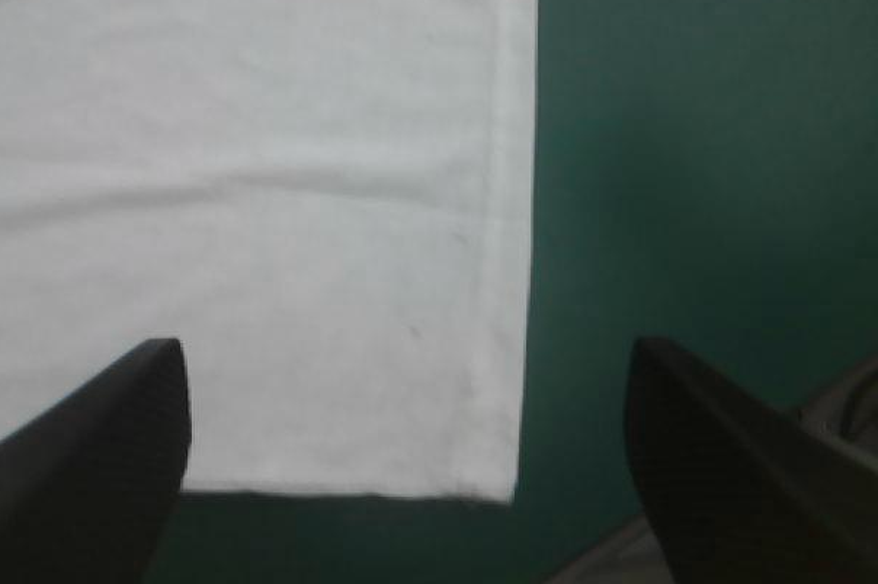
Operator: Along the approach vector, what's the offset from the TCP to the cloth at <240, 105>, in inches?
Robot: About 8.0 in.
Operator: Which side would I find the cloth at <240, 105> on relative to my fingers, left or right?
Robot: Going by the photo, left.
